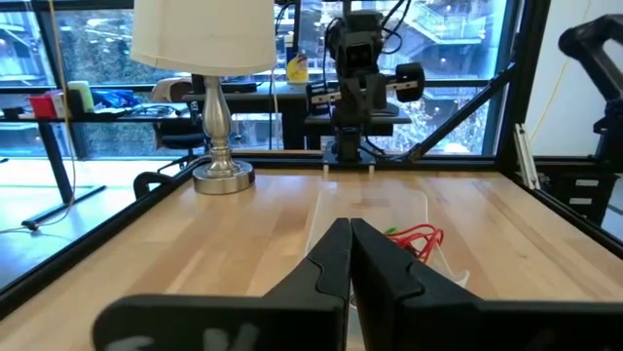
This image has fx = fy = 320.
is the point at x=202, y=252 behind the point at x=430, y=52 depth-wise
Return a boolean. false
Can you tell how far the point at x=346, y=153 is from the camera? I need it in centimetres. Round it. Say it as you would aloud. seventy-five centimetres
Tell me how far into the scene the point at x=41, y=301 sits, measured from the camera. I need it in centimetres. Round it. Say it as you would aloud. thirty-five centimetres
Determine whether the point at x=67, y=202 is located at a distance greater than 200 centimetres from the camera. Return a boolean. true
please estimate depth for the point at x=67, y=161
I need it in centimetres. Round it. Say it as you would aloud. three hundred seven centimetres
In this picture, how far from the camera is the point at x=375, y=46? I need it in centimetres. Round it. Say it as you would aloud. forty-nine centimetres
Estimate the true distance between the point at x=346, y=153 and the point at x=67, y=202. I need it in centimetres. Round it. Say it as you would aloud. two hundred ninety-four centimetres
